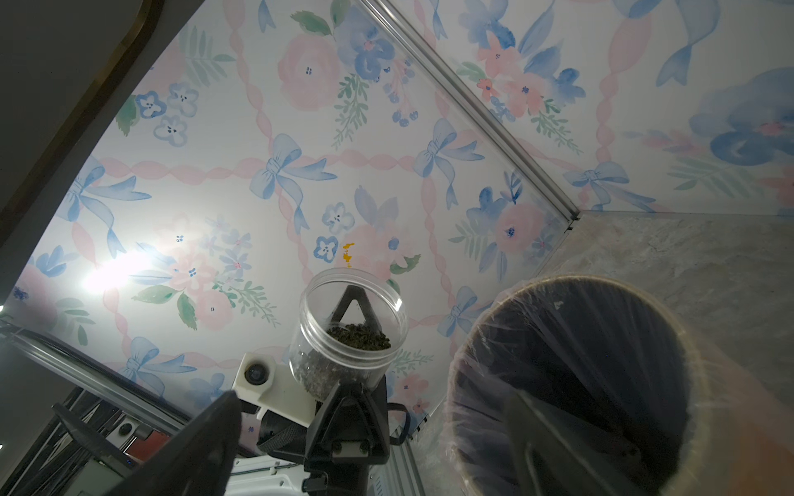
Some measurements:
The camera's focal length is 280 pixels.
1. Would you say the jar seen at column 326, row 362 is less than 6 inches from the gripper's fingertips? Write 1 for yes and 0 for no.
1
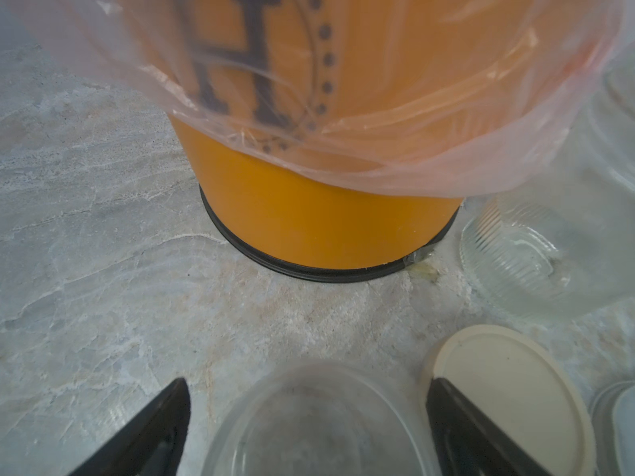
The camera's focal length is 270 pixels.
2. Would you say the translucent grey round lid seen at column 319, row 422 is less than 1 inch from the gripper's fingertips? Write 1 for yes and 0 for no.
0
